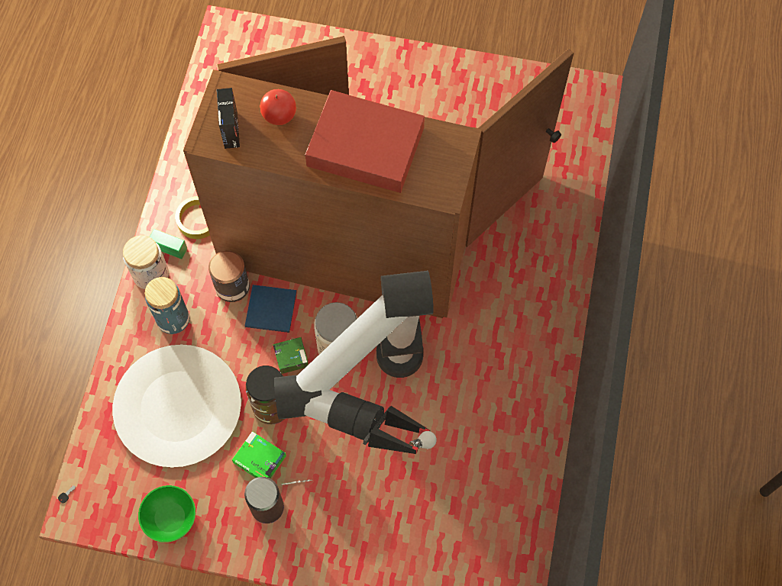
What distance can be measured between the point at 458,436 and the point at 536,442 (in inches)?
6.26

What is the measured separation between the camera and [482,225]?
8.381 ft

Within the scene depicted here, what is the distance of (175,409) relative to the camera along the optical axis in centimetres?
243.9

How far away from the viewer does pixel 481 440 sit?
2.419 metres

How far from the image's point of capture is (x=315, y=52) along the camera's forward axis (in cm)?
221.8

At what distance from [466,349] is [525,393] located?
153mm

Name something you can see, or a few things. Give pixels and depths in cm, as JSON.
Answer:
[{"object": "jar", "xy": [144, 260], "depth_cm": 244.3}, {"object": "plate", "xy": [176, 406], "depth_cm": 244.2}]

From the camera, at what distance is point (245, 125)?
7.026 ft

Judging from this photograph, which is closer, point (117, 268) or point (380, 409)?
point (380, 409)

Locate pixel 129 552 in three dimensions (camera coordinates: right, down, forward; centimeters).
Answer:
(-51.3, 50.9, 232.9)

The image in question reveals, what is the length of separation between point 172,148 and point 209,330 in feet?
1.489

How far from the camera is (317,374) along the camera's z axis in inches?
81.27

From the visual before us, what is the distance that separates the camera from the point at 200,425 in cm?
242.6

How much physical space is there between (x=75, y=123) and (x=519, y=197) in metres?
1.650

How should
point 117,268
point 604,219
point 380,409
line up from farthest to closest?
point 117,268
point 604,219
point 380,409

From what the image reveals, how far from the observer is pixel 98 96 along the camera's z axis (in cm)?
368.5

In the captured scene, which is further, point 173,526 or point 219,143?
point 173,526

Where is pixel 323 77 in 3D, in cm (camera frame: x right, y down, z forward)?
(-13.1, -41.8, 230.0)
